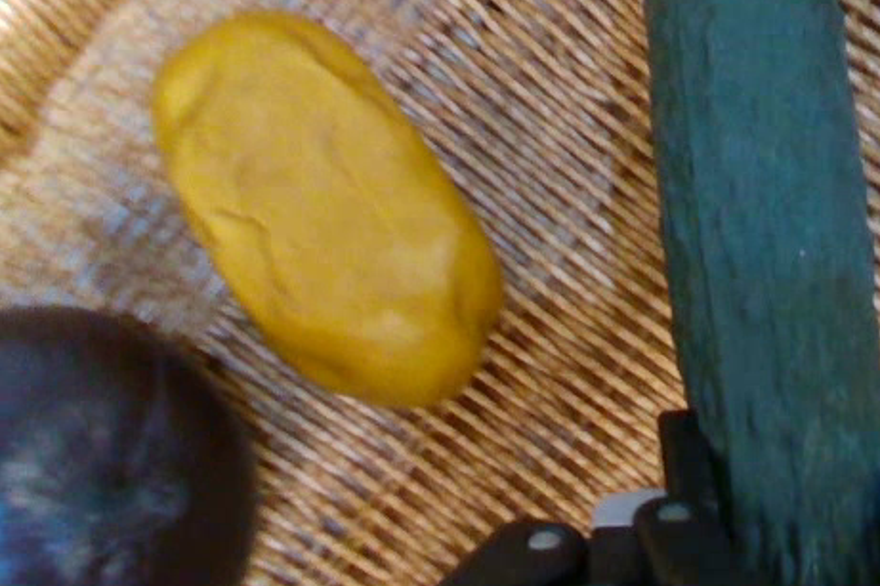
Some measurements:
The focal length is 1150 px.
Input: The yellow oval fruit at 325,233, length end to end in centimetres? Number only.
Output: 9.1
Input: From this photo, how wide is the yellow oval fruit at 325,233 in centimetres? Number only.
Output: 4.8
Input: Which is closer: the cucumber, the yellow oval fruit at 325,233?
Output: cucumber
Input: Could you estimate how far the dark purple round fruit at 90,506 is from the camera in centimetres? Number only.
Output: 21.4
